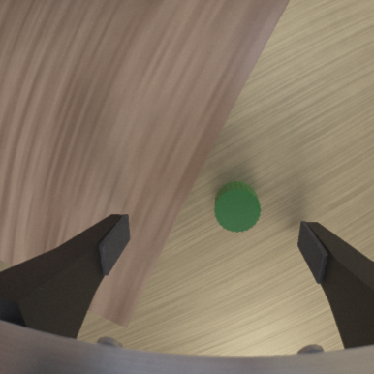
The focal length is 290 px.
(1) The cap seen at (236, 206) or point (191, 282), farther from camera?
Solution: point (191, 282)
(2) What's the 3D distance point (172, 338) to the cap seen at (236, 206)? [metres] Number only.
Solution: 0.094
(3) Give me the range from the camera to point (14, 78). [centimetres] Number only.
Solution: 12.1
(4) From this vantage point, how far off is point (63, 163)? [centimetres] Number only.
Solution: 13.0
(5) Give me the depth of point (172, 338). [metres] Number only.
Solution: 0.155
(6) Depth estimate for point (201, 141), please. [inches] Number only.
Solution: 4.7
